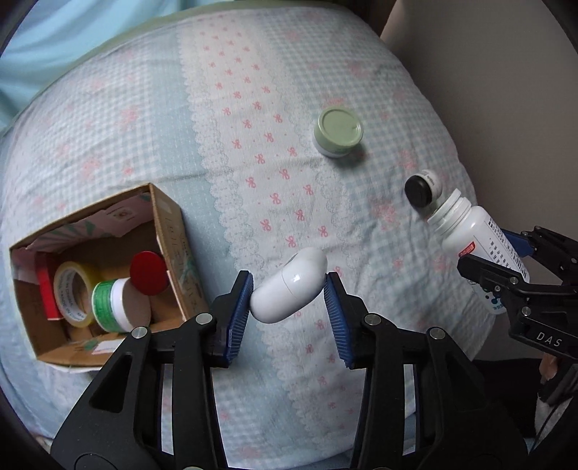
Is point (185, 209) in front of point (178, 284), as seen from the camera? no
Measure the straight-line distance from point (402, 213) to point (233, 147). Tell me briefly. Approximately 10.7 inches.
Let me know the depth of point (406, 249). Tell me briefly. It's roughly 12.1 inches from the lens.
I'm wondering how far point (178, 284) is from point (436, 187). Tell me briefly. My estimate is 13.8 inches.
